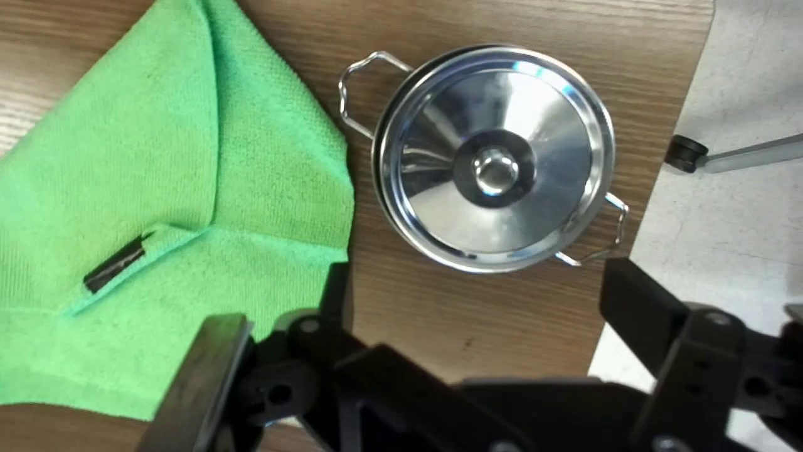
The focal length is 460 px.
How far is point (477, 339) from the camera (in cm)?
27.0
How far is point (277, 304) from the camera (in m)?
0.28
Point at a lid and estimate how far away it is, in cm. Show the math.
Position in the image: (534, 216)
Edge pixels: (428, 256), (556, 60)
Size in pixels = √((556 - 428)² + (256 - 60)²) = 234 px
Physical size ≈ 11.3 cm
Depth = focal length × physical size / size in pixels = 460 × 11.3 / 234 = 22.2 cm
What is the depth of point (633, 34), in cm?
22.0
